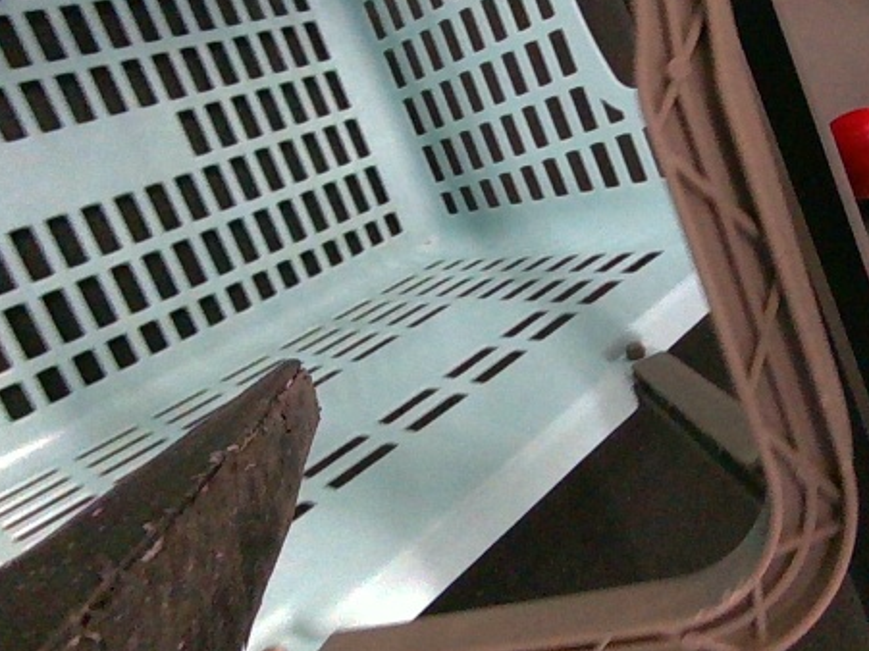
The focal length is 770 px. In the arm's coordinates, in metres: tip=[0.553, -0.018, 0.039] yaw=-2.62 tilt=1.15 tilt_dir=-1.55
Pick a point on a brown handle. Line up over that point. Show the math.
Brown handle: pixel (738, 349)
Where the gripper would land: (2, 492)
Gap right in the image ≈ 0.018 m
Gap up in the image ≈ 0.007 m
Image right, in the arm's axes = (cos(yaw), sin(yaw)) = (cos(-2.62), sin(-2.62)) = (-0.867, -0.498)
Image up, in the arm's axes = (-sin(yaw), cos(yaw)) = (0.498, -0.867)
Move = gap right * image right + gap up * image up = 0.018 * (-0.867, -0.498) + 0.007 * (0.498, -0.867) = (-0.012, -0.015) m
Target = tip + move = (0.553, -0.018) + (-0.012, -0.015) = (0.541, -0.033) m
Length of the move = sqrt((-0.012)^2 + (-0.015)^2) = 0.019 m
Lined up to begin with (within 0.02 m)? 0.019 < 0.02, so yes
